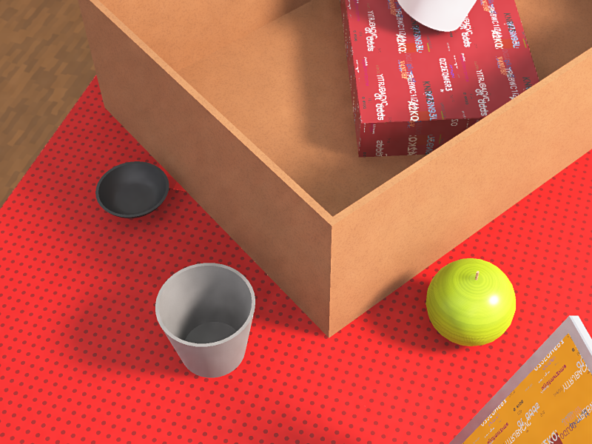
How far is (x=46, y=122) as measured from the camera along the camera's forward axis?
2259 mm

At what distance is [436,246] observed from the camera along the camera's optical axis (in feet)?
2.904

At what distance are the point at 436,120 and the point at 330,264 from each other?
26.4 cm

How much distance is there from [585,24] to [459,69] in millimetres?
232

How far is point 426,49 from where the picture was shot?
101.9 cm

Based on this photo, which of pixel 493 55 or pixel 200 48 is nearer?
pixel 493 55

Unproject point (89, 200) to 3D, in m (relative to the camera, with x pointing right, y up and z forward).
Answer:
(-0.218, 0.022, 0.963)

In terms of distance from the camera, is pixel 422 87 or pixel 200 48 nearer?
pixel 422 87

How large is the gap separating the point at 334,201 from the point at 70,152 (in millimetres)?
299

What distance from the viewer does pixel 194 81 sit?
1.071 meters

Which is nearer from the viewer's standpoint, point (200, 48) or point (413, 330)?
point (413, 330)

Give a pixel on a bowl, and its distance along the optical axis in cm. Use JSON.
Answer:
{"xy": [132, 189], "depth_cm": 96.6}

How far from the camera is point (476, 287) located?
0.798m

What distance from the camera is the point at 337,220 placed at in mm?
724

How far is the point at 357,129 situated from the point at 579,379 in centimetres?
44.5

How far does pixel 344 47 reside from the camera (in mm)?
1104

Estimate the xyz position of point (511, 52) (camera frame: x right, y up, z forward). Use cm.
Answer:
(24.0, 18.9, 101.4)

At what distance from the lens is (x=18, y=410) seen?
81.2cm
